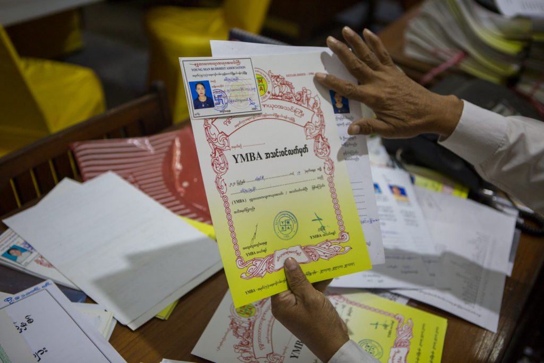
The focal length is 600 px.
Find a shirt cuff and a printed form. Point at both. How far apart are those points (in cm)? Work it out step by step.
Shirt cuff: at (476, 134), depth ≈ 84.9 cm
Printed form: at (278, 179), depth ≈ 70.7 cm
Difference across the image ≈ 29.0 cm
Depth difference = 84.9 - 70.7 = 14.2 cm
Distance = √(difference across the image² + depth difference²) = √(29.0² + 14.2²) = 32.3 cm
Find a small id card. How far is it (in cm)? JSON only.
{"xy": [220, 86], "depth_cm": 69.1}
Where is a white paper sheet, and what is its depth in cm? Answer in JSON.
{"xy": [348, 141], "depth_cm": 76.1}
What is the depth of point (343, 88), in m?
0.757
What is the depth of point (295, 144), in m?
0.723
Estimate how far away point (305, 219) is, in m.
0.720
